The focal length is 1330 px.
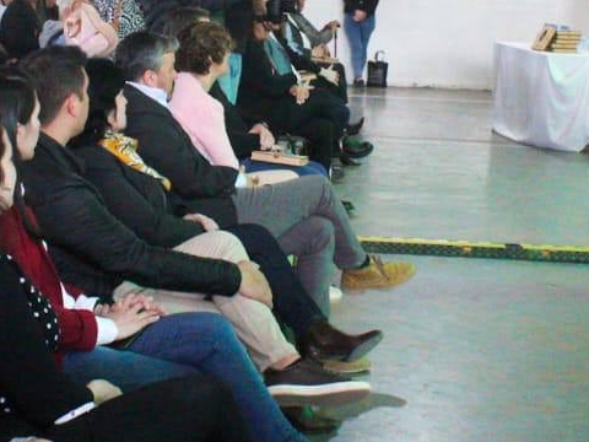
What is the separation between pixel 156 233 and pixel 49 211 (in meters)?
0.48

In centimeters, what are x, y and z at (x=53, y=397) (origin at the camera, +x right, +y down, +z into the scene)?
(-39, 29, 216)

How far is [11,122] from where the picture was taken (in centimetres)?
271

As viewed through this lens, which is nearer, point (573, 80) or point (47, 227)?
point (47, 227)

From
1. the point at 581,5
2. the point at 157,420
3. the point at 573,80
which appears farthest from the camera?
the point at 581,5

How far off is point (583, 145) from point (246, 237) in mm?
6214

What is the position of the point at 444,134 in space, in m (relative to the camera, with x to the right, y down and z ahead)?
(1.11, -0.65, 9.99)

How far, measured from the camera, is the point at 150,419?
6.87 feet

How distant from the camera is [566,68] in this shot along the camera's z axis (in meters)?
9.51

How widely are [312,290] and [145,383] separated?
1747 mm

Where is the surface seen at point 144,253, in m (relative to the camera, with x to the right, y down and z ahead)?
(-0.34, 0.07, 3.05)

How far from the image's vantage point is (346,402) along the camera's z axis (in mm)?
3646

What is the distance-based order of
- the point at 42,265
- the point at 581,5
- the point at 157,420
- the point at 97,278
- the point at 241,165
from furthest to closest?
the point at 581,5 > the point at 241,165 > the point at 97,278 > the point at 42,265 > the point at 157,420

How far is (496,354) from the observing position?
4.30m

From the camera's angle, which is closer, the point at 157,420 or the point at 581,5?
the point at 157,420

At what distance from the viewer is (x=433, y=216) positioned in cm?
644

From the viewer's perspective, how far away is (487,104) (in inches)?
499

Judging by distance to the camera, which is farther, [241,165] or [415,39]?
[415,39]

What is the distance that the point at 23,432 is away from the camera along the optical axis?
7.12 feet

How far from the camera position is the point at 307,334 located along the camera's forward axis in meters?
3.94

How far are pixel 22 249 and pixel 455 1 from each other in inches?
450

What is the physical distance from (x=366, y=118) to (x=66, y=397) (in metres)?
8.73

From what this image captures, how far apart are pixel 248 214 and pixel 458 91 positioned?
9668 millimetres
